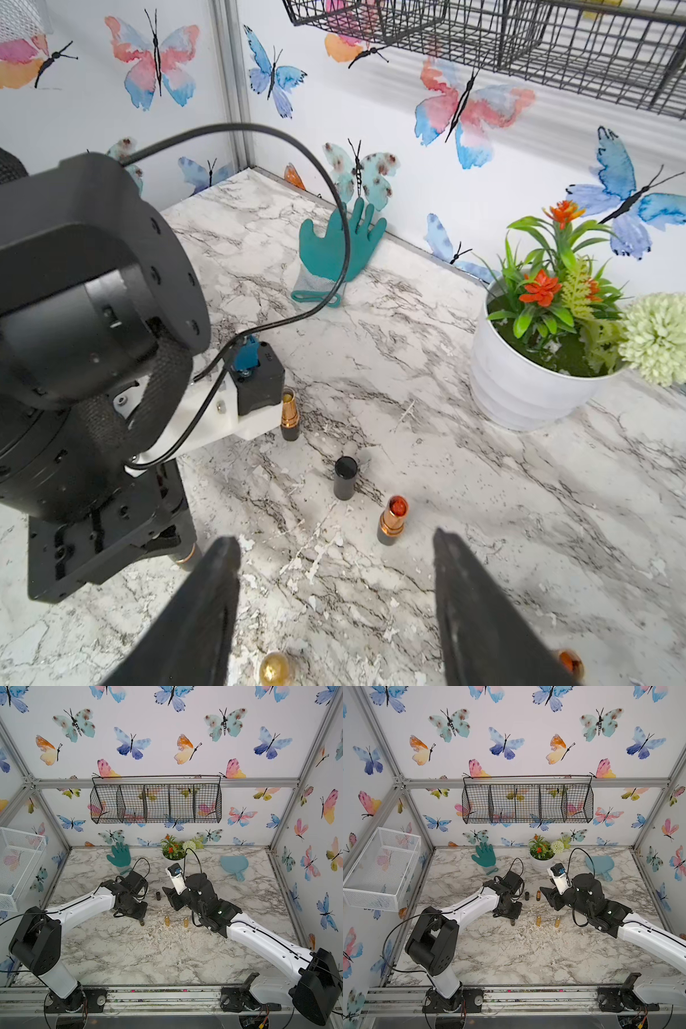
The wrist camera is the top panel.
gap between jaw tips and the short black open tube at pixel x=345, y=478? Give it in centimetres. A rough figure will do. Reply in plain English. Distance from the claw tips to the short black open tube at pixel x=345, y=478 is estimated at 23 cm.
